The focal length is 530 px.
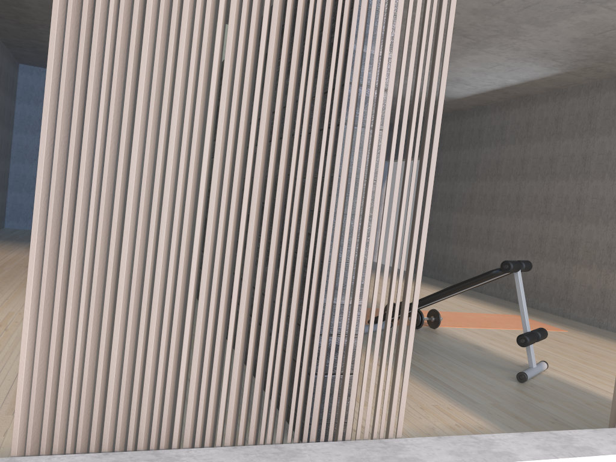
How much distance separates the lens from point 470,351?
4036mm

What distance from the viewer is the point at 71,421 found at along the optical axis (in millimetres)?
1349

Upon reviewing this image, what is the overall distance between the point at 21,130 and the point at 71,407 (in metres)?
9.02

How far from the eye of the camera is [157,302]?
140cm

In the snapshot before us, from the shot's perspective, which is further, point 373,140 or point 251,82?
point 373,140

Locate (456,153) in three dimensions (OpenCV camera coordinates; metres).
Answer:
(2.38, -1.25, 8.56)

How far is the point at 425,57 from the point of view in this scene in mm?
6000

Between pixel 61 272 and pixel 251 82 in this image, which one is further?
pixel 251 82

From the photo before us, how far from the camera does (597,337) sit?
5227mm

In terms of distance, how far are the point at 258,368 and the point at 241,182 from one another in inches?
20.7

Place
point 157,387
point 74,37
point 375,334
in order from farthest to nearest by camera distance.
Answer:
point 375,334
point 157,387
point 74,37

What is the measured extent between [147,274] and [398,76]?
614 centimetres

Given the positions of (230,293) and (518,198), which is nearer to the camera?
(230,293)

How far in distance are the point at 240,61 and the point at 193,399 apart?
36.3 inches

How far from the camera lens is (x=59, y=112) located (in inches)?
50.5

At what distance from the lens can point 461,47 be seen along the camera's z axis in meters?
5.53

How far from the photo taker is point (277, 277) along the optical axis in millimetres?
2661

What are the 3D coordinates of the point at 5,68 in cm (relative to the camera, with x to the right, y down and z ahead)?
(-449, -241, 791)

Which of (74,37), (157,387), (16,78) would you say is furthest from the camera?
(16,78)

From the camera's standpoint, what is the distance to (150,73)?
1.37 m

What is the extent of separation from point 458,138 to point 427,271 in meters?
2.26

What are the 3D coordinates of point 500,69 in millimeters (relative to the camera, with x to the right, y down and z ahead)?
(2212, -1853, 6120)

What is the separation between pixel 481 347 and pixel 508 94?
4.27m
